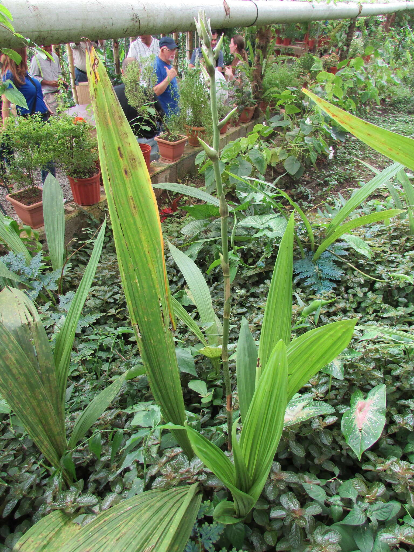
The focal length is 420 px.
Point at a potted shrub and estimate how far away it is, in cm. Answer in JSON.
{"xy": [142, 101], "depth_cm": 339.2}
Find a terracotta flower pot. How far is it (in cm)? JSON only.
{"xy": [27, 211], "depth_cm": 258.8}
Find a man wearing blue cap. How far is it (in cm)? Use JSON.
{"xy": [166, 76], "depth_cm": 381.9}
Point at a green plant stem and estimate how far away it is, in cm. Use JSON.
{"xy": [225, 255], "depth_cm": 116.5}
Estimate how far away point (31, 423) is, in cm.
140.9
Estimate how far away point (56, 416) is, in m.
1.441
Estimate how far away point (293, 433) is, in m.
1.511
